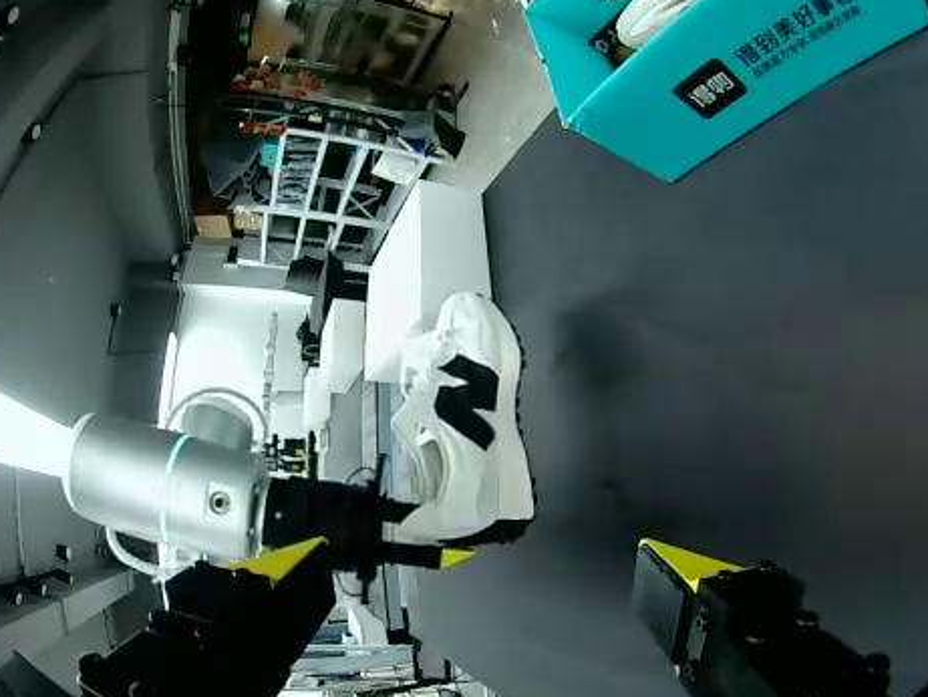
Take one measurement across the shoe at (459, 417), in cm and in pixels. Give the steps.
Physical size ≈ 12.4 cm
Opposite edges: (393, 421), (515, 414)
Size in pixels = √((515 - 393)² + (421 - 414)²) = 122 px
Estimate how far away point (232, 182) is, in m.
2.968
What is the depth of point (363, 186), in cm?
398.9
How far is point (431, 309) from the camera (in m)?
0.678
